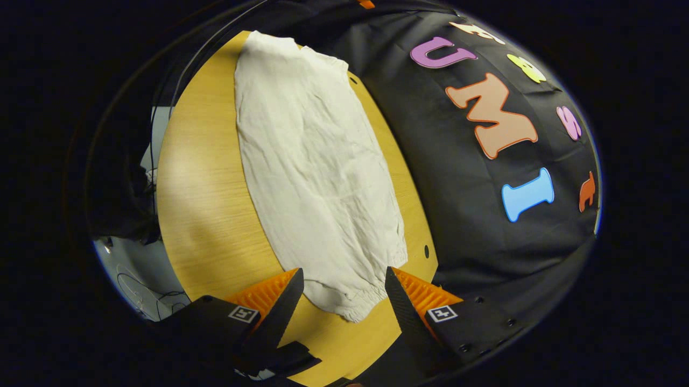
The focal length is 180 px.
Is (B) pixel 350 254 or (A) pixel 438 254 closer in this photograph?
(B) pixel 350 254

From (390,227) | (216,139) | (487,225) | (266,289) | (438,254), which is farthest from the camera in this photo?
(438,254)

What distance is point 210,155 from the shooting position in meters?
0.131

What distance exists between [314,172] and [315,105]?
16.5 centimetres

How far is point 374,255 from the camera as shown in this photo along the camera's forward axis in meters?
0.231

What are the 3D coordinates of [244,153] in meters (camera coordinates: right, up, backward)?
(-0.113, 0.056, -0.163)

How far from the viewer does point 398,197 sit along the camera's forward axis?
0.505 metres

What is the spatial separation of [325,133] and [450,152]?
575 millimetres

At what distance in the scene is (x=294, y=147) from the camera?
0.219 m

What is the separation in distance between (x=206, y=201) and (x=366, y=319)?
28.9cm

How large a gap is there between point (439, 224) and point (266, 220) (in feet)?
2.361

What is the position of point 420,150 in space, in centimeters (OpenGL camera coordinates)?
(32.9, 23.9, -68.5)

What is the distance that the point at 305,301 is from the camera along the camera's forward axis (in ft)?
0.529

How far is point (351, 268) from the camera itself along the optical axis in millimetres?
217

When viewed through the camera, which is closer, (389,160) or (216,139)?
(216,139)

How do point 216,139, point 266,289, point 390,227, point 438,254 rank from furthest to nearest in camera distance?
point 438,254
point 390,227
point 216,139
point 266,289

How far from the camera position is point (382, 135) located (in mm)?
623

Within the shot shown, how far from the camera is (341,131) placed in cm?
26.6

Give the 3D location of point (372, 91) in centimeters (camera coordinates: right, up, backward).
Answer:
(14.6, 65.0, -75.6)

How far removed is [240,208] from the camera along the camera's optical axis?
147 mm

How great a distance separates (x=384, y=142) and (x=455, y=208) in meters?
0.423

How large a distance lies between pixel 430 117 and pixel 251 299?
82.0 cm

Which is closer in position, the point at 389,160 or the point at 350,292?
the point at 350,292
